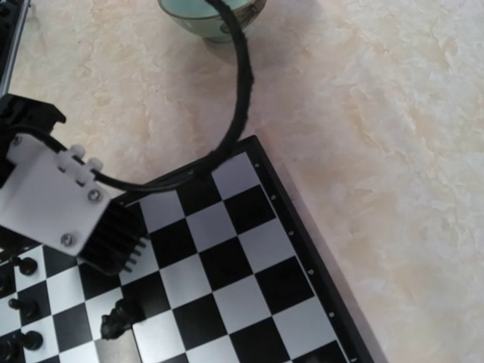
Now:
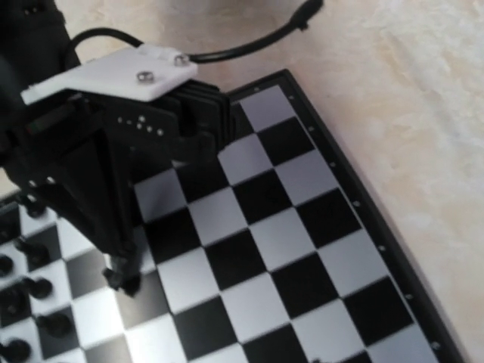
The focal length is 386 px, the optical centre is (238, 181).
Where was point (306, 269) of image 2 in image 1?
[262, 333]
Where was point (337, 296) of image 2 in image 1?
[289, 359]
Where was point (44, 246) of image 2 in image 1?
[36, 302]
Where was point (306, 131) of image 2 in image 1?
[269, 199]
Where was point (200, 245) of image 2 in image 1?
[169, 308]
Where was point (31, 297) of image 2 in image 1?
[25, 349]
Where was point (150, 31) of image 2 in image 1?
[132, 89]
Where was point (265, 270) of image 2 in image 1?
[225, 333]
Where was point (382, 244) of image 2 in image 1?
[332, 311]
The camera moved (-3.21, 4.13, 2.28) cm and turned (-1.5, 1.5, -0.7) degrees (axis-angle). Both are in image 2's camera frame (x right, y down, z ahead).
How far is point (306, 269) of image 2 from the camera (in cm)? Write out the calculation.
Same point in image 1: (262, 333)
Lens distortion: too large to triangulate
Depth ≈ 22.3 cm
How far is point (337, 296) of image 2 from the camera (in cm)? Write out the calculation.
Same point in image 1: (289, 359)
Lens distortion: too large to triangulate
Depth ≈ 21.3 cm
